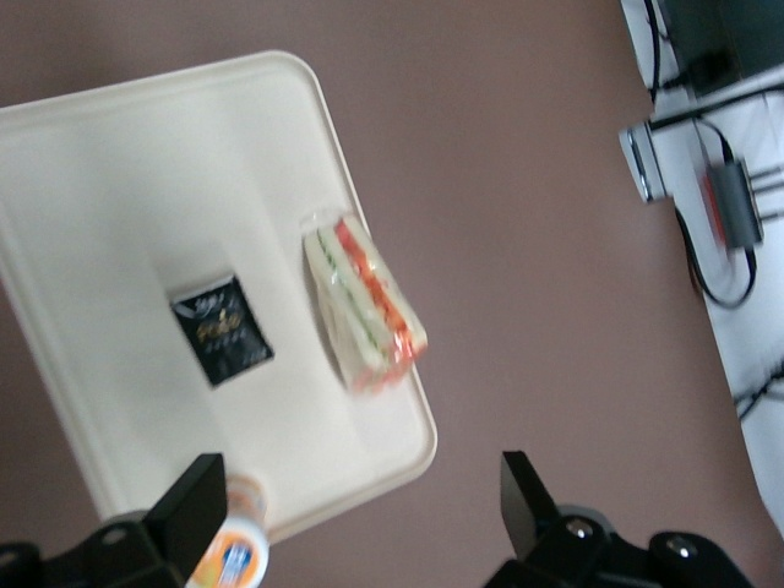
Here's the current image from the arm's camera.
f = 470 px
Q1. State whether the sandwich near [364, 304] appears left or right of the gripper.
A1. Confirmed: left.

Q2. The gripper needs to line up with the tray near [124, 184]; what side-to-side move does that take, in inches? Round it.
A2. Looks like 8 in to the left.

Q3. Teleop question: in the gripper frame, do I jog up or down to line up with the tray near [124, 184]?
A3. You'd move up.

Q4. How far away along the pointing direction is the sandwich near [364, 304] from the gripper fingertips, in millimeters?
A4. Roughly 227 mm.

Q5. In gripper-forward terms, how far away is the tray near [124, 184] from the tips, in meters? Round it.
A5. 0.22 m ahead.

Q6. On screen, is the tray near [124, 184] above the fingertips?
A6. Yes.

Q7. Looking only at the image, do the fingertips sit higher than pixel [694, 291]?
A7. No.

